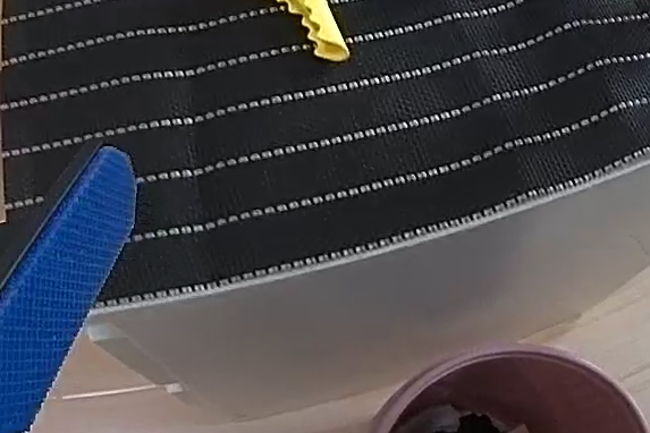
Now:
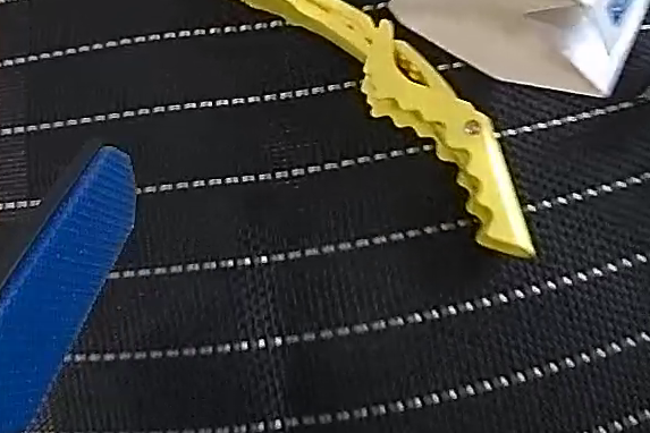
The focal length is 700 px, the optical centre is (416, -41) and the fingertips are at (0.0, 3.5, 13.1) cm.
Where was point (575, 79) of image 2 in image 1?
out of view
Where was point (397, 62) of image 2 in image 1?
out of view
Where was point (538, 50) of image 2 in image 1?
out of view
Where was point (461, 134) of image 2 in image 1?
out of view
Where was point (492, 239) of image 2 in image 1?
[321, 45]
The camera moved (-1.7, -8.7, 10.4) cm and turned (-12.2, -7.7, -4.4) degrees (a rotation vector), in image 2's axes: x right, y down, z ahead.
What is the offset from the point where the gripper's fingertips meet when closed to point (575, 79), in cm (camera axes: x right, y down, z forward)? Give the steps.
Same point in image 1: out of view, so can't triangulate
Depth by eye ~ 15.4 cm
Right of the camera = (x - centre x) * depth / focal length = (575 - 416) * 15.4 / 700 = 3.5 cm
Down from the camera = (y - centre y) * depth / focal length = (79 - (-41)) * 15.4 / 700 = 2.6 cm
From the fingertips = (right, down, depth) - fingertips = (3.5, 2.6, 15.4) - (0.0, 3.5, 13.1) = (3.5, -0.9, 2.3) cm
Between the fingers? no
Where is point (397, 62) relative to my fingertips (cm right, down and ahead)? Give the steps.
Same point in image 1: out of view, so can't triangulate
Depth by eye ~ 16.5 cm
Right of the camera = (x - centre x) * depth / focal length = (397 - 416) * 16.5 / 700 = -0.4 cm
Down from the camera = (y - centre y) * depth / focal length = (62 - (-41)) * 16.5 / 700 = 2.4 cm
From the fingertips = (right, down, depth) - fingertips = (-0.4, 2.4, 16.5) - (0.0, 3.5, 13.1) = (-0.4, -1.1, 3.4) cm
Between the fingers? no
